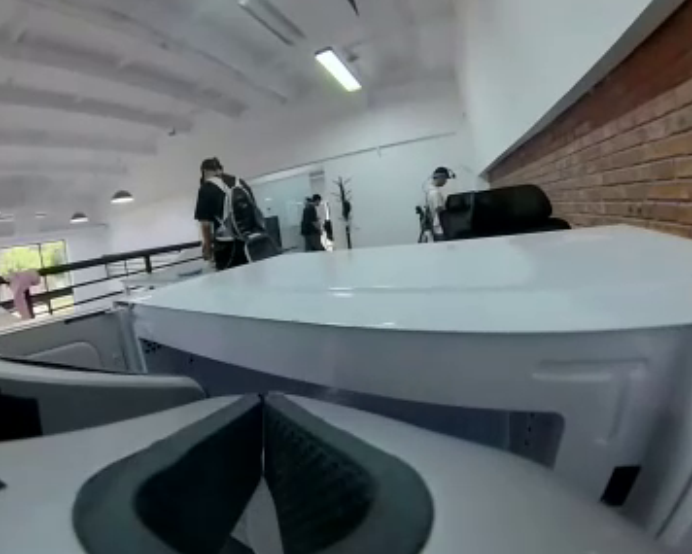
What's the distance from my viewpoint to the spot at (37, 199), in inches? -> 124.8 in.
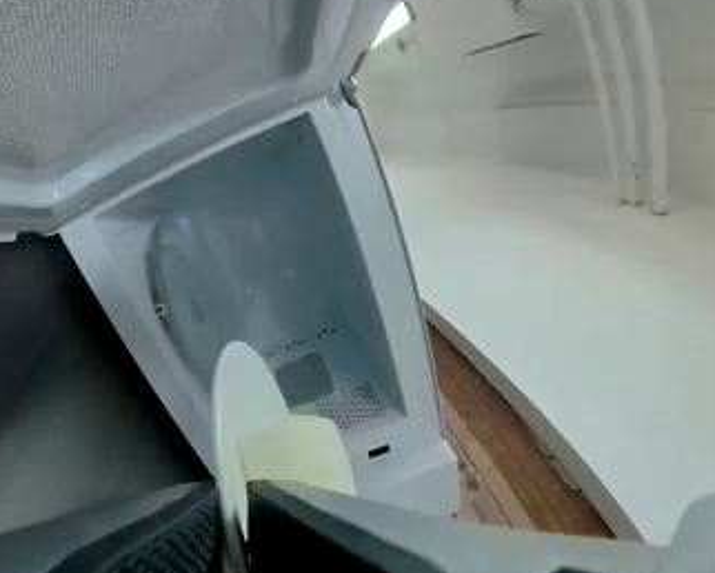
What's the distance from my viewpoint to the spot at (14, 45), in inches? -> 2.0 in.
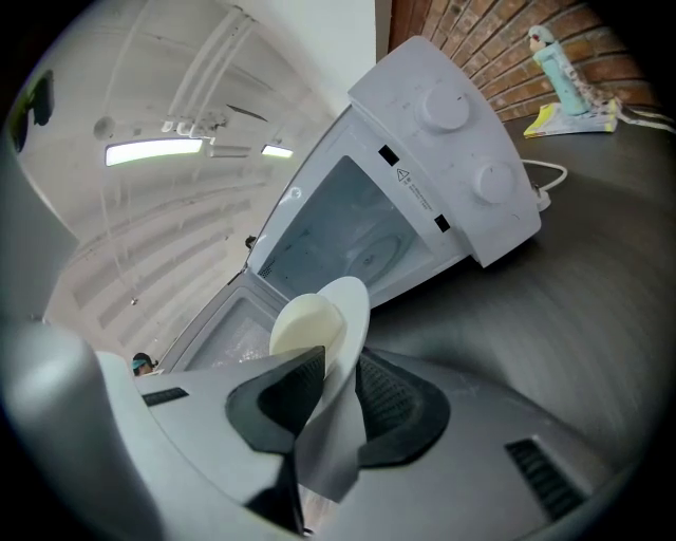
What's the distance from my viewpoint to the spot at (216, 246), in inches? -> 167.2 in.
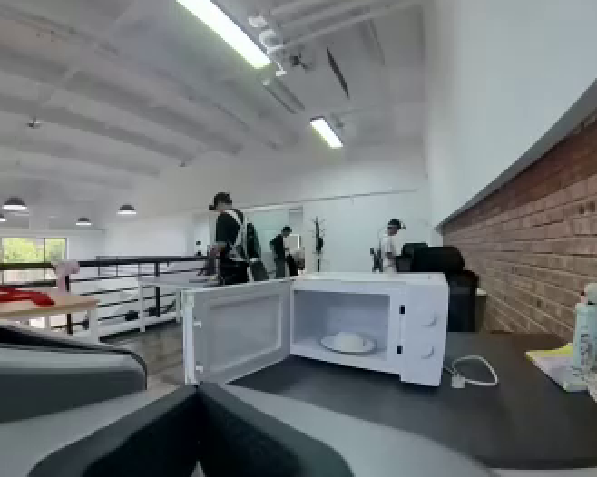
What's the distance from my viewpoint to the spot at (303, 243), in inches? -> 217.2 in.
